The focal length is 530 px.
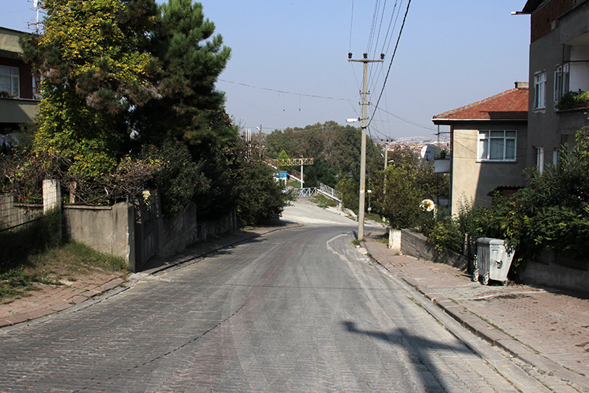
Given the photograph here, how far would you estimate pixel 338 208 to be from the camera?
2808 inches

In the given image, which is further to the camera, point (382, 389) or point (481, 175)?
point (481, 175)

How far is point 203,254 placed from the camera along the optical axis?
2057 centimetres

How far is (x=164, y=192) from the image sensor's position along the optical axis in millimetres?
17992

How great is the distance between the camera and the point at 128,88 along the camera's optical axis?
1561cm

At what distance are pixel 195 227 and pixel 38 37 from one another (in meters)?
10.7

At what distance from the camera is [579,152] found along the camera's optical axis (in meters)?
11.9

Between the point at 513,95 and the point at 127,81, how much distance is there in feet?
71.3

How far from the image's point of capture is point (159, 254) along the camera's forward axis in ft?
58.6

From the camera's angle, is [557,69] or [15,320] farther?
[557,69]

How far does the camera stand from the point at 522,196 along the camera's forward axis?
43.3 feet

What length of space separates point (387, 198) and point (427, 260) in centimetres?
954

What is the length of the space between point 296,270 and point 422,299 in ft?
16.6

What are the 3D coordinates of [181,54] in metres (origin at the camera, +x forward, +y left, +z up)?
(18.15, 3.92, 4.91)

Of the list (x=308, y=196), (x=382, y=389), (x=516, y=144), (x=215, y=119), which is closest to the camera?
(x=382, y=389)

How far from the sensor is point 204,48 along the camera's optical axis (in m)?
19.2

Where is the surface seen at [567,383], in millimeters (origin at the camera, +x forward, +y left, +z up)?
(6513, -3265, -2242)

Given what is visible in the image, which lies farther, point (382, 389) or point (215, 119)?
point (215, 119)

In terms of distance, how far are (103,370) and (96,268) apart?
7.53 meters

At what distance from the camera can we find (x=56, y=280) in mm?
11380

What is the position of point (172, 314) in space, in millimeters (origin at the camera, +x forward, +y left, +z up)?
(9462, 2211, -2143)

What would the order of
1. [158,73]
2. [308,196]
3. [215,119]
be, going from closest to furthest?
1. [158,73]
2. [215,119]
3. [308,196]

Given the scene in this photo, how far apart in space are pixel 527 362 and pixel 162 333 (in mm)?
5219
